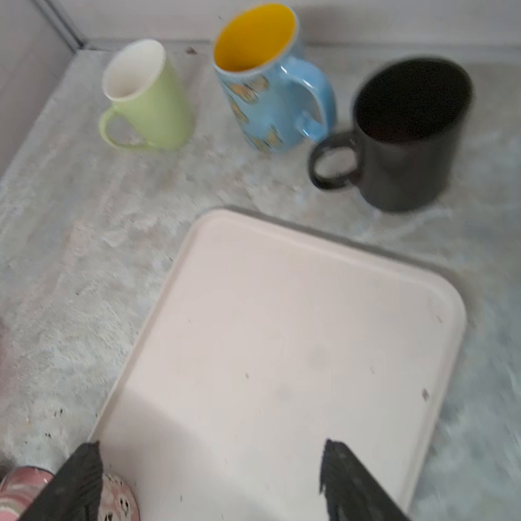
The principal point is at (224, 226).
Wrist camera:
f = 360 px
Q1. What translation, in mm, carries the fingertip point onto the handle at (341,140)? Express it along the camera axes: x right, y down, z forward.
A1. (112, -143, 210)

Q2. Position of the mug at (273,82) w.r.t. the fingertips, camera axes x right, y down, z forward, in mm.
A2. (59, -202, 238)

